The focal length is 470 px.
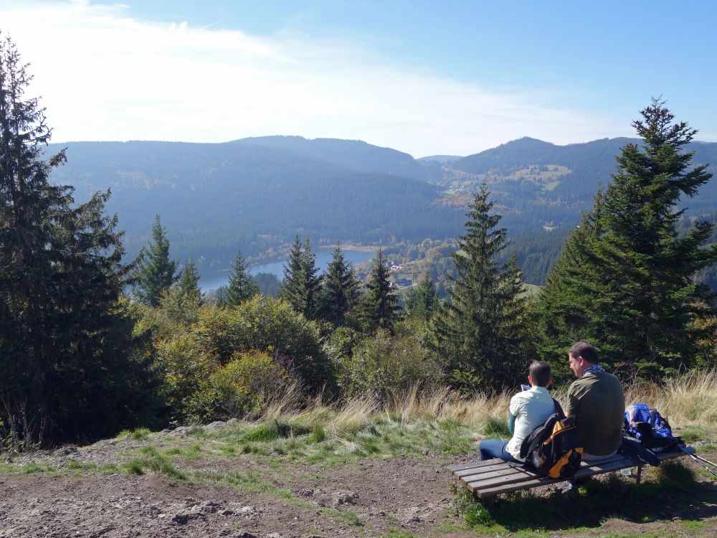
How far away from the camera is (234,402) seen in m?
10.2

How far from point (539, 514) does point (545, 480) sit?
31cm

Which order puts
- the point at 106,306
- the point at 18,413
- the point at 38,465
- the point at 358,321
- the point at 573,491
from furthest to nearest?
the point at 358,321 > the point at 106,306 > the point at 18,413 > the point at 38,465 > the point at 573,491

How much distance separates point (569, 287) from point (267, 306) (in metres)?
10.9

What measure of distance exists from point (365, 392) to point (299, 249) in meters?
25.1

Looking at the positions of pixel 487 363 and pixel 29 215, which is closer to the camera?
pixel 29 215

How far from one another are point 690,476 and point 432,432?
316 centimetres

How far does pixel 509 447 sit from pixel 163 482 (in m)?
3.58

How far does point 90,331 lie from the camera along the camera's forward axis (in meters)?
11.5

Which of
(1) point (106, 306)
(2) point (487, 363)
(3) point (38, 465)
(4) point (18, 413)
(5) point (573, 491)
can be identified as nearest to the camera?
(5) point (573, 491)

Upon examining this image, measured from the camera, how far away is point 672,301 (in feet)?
41.1

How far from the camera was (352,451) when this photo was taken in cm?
629

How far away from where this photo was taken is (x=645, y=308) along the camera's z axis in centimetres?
1318

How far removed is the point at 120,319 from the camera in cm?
1202

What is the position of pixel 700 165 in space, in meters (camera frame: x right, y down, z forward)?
(10.87, -3.30, 14.86)

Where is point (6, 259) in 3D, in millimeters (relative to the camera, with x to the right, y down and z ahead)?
(-8012, -221, 10641)

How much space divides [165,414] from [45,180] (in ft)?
21.1

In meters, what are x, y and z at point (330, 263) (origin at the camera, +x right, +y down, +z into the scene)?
(-2.08, -0.41, 35.19)

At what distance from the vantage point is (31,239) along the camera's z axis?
10852 millimetres

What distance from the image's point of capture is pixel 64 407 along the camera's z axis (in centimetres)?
1120

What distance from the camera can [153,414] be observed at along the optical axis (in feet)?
36.1

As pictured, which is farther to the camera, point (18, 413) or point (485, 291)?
point (485, 291)

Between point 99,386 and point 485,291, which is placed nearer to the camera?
point 99,386
